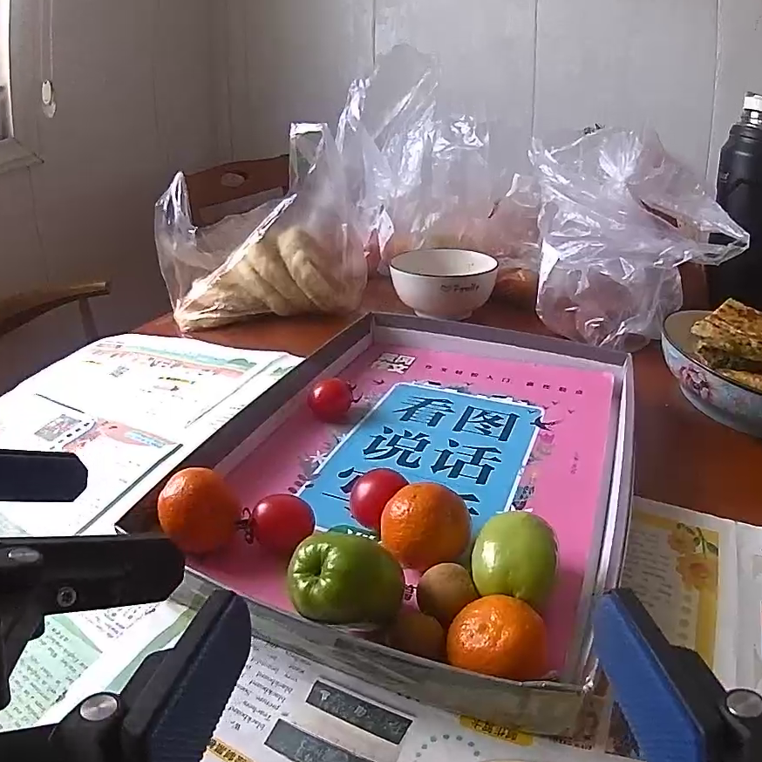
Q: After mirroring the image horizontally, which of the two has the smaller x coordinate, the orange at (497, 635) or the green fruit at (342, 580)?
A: the orange
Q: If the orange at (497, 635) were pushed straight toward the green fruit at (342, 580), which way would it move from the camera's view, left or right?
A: left
